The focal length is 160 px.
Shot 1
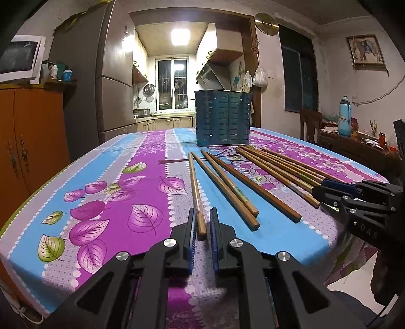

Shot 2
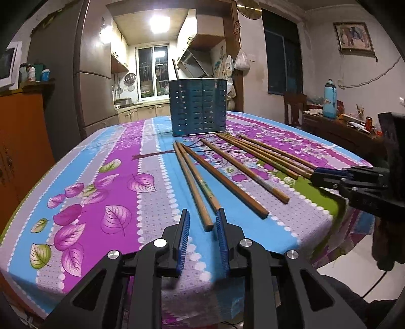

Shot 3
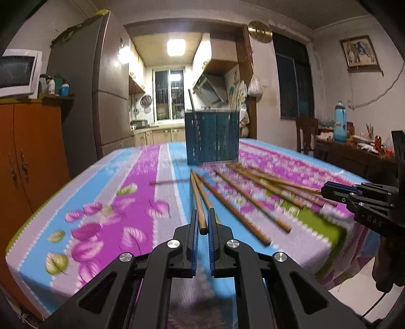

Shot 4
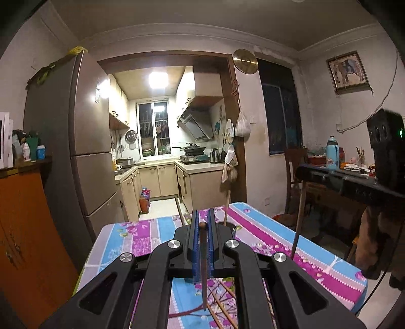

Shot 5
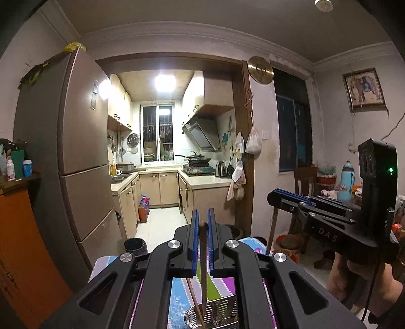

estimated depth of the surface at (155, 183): 2.979 m
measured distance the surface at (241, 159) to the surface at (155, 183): 1.967 m
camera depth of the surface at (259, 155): 1.488 m
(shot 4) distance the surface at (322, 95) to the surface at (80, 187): 2.891 m
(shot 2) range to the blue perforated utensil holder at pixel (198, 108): 0.348 m
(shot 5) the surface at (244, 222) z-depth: 1.670 m
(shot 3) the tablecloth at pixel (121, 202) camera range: 0.226 m
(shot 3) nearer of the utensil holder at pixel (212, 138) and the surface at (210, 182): The surface at (210, 182)
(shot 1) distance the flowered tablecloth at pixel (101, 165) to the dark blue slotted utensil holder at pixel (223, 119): 0.296 m
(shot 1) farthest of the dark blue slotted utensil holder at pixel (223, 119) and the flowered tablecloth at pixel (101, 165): The dark blue slotted utensil holder
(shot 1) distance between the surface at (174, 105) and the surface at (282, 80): 2.623 m
